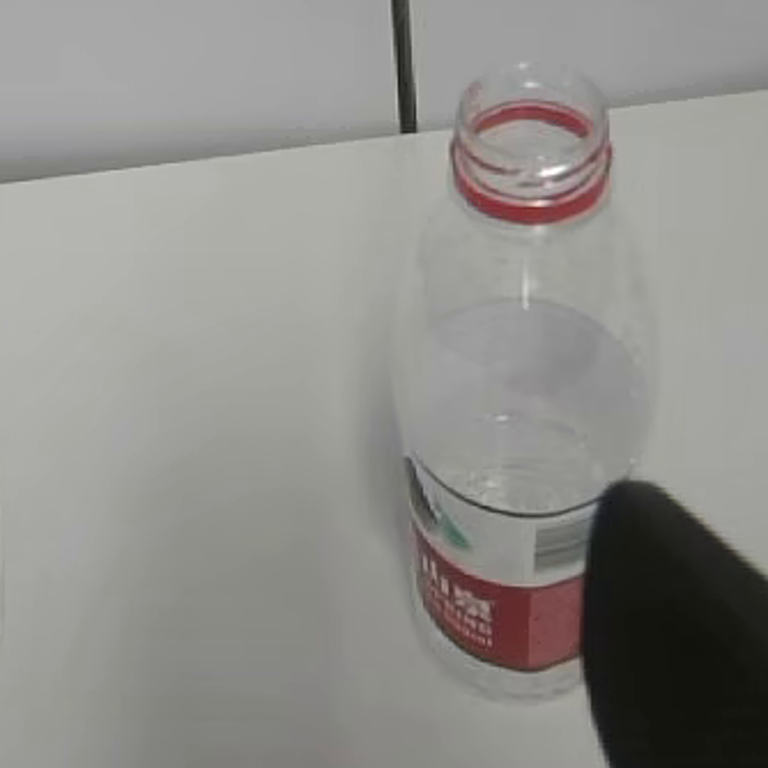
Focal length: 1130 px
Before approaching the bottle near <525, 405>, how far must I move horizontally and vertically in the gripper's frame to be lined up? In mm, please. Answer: Right 50 mm, down 49 mm.
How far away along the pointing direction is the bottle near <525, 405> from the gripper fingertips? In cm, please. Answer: 11.8 cm.
